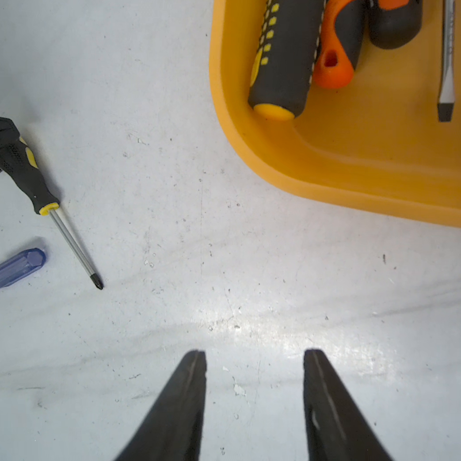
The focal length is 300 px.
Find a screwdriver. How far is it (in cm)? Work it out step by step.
Location: (284, 61)
Edge pixels: (263, 18), (320, 30)
Size in pixels = √((320 − 263)² + (30 − 18)²) = 58 px
Physical size ≈ 2.6 cm
Depth = focal length × physical size ÷ size in pixels = 300 × 2.6 ÷ 58 = 13.4 cm
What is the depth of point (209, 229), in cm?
20.2
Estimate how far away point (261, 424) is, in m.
0.197
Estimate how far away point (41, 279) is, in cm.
26.6
